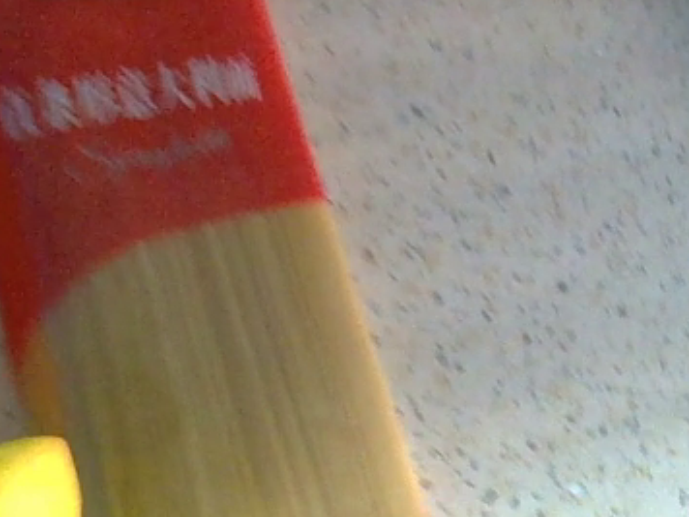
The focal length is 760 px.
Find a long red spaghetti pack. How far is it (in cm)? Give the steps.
Position in the image: (190, 341)
Edges: (7, 326), (336, 234)
Span in the image = sqrt((336 - 7)^2 + (326 - 234)^2) = 342 px
Physical span: about 8.1 cm
Depth = focal length * physical span / span in the image = 760 * 8.1 / 342 = 18.0 cm
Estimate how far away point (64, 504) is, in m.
0.09
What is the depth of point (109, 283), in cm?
17.1
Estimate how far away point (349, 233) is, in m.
0.22
